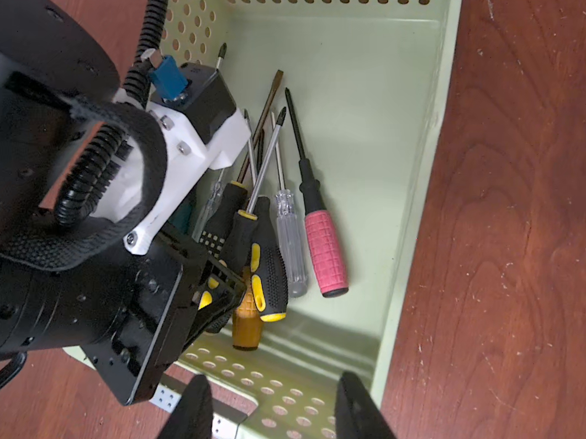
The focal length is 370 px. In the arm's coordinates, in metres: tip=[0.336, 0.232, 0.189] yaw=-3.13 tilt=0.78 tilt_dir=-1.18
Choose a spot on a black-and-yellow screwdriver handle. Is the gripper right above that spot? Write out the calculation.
Black-and-yellow screwdriver handle: at (267, 260)
Where the gripper would land: (371, 331)
Error right in the picture ≈ -0.069 m
Error up in the picture ≈ 0.045 m
Picture right, in the arm's axes = (cos(yaw), sin(yaw)) = (cos(-3.13), sin(-3.13)) = (-1.000, -0.012)
Picture up, in the arm's axes = (-sin(yaw), cos(yaw)) = (0.012, -1.000)
Move = error right × picture right + error up × picture up = -0.069 × (-1.000, -0.012) + 0.045 × (0.012, -1.000) = (0.070, -0.044) m
New position = tip + move = (0.336, 0.232) + (0.070, -0.044) = (0.406, 0.188) m
Length of the move = √(0.070² + (-0.044)²) = 0.083 m
Lined up (within 0.02 m)? 0.083 ≥ 0.02, so no
